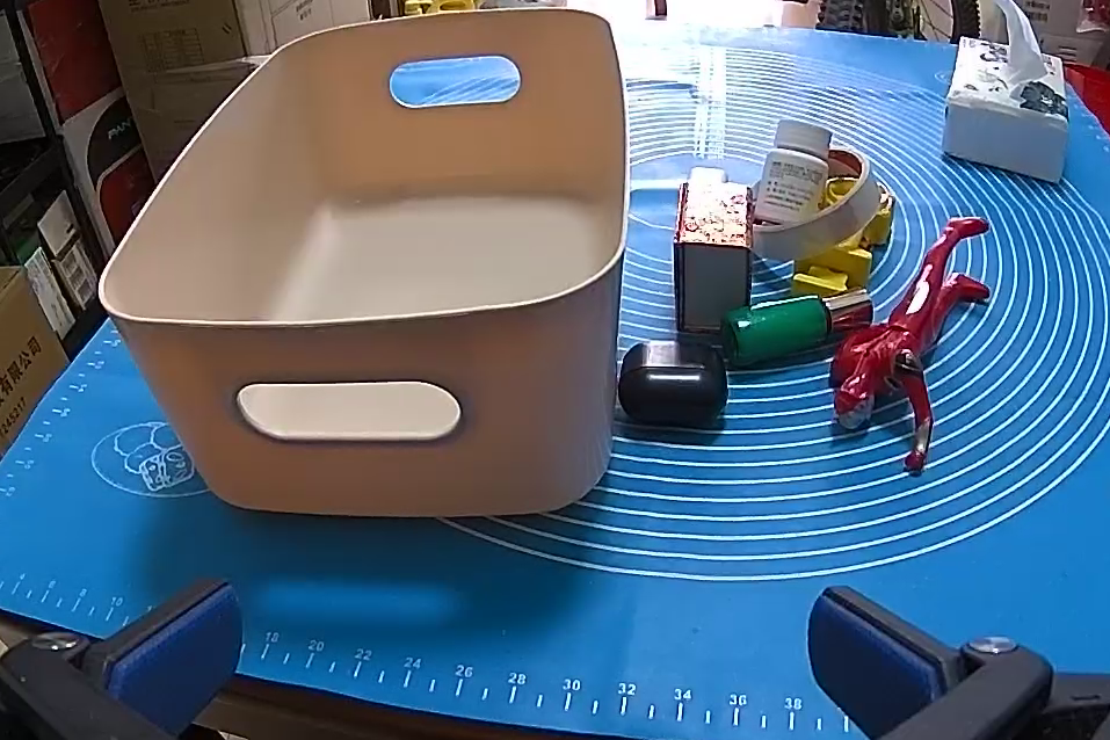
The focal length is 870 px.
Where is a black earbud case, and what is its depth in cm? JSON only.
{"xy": [673, 382], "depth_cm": 37.4}
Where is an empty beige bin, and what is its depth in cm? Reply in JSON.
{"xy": [365, 275], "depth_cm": 48.6}
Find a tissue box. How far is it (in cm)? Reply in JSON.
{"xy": [1006, 115], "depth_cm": 50.2}
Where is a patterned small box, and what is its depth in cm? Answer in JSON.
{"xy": [713, 253], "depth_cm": 39.6}
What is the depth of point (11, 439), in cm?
96.5
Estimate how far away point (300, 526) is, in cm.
35.7
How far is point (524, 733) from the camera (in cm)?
28.1
